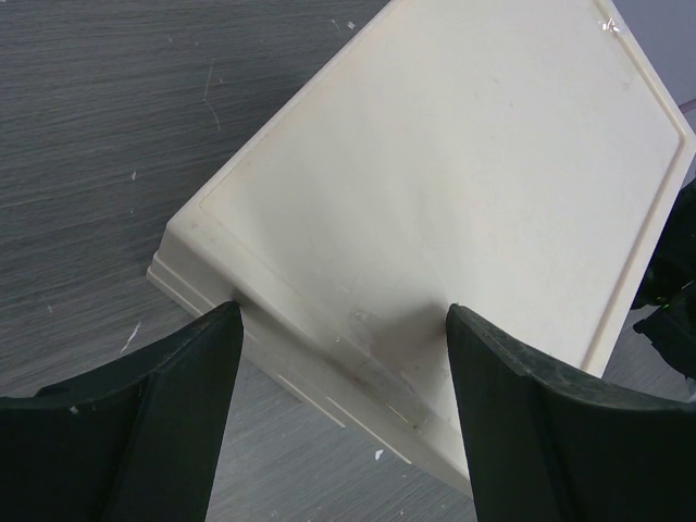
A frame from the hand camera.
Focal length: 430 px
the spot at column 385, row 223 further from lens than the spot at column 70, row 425 Yep
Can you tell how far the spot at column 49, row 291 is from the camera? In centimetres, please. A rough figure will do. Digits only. 29
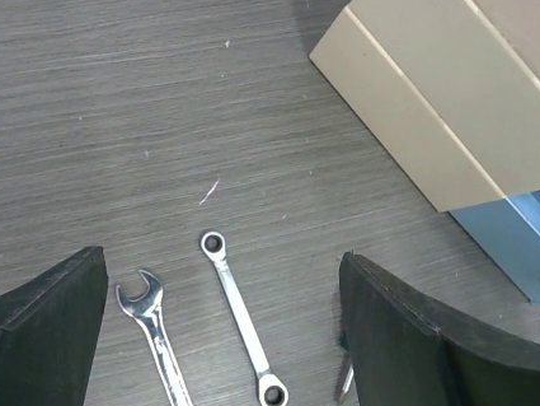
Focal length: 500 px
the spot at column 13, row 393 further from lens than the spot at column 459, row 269 Nope
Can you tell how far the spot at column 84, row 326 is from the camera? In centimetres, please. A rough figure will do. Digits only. 12
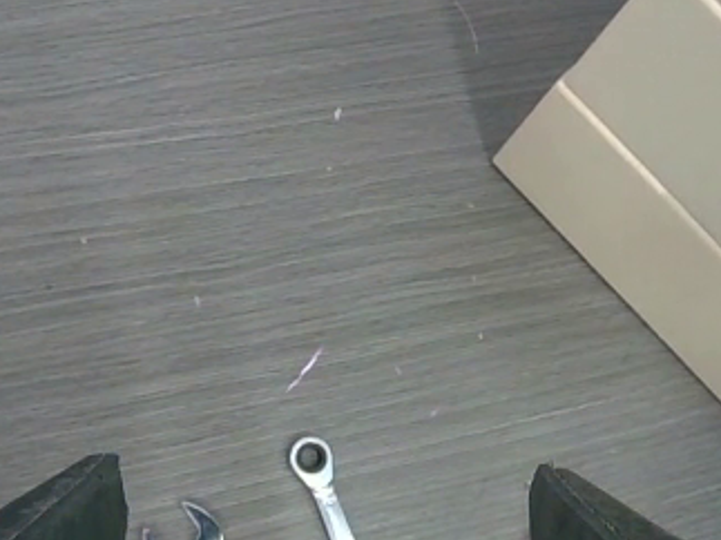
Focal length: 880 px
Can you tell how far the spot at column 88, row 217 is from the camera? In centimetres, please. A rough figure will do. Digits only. 38
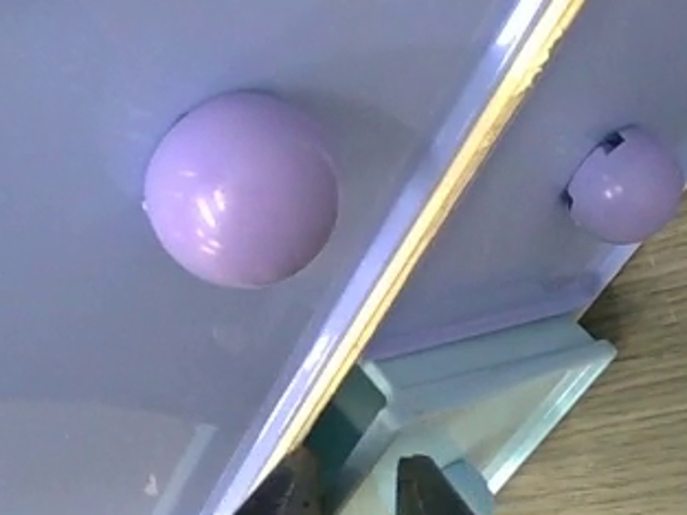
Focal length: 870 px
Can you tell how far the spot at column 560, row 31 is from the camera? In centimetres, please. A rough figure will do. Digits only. 11
